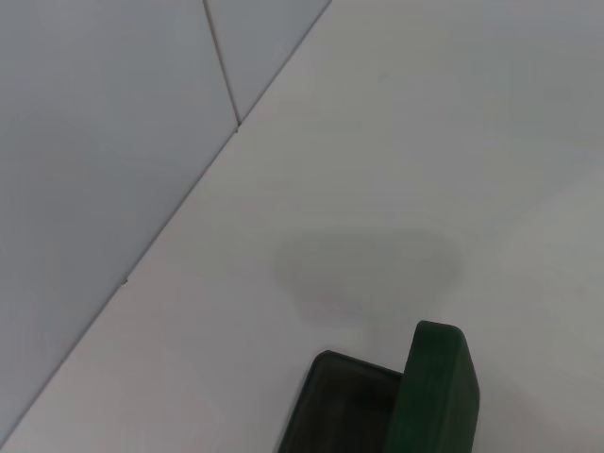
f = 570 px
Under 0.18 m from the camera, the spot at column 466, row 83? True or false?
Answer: false
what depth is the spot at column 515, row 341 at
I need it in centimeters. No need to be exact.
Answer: 29 cm
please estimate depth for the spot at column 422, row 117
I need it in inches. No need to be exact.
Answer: 16 in
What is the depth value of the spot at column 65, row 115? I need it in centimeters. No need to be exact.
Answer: 28 cm
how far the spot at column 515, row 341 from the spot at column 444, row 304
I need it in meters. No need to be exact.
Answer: 0.04 m
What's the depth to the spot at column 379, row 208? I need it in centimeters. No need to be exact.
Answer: 36 cm
